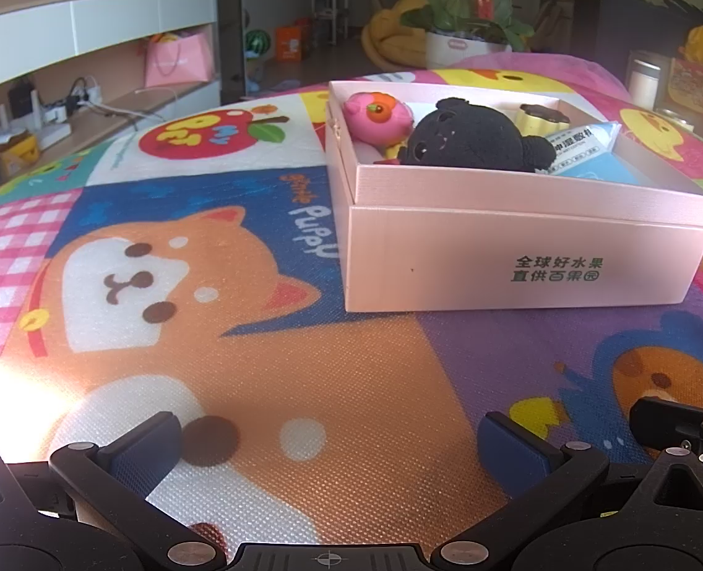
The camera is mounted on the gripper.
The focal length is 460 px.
**depth from camera for the black plush near (469, 143)
Measure in millimeters.**
204

**which is deeper the pink box near (512, 264) or the pink round toy near (378, 112)**
pink round toy

**Let me know how far beyond the surface at (126, 406) the cartoon mat near (215, 331) sits along the viewing direction. Measure in millimeters.**
37

**Does the surface at (14, 224) or the surface at (573, 266) sit farther from the camera?**
surface at (14, 224)

**Quick one: depth of the surface at (323, 516)? Measure in millimeters.**
126

**farther from camera: the surface at (682, 121) than the surface at (78, 185)?**
yes

**how far away is the surface at (110, 479) from the camera in this shot
Measure in millimeters.**
75

**Kindly provide the distance between the pink box near (512, 264) and the black plush near (469, 143). Measure in millimeters.**
60

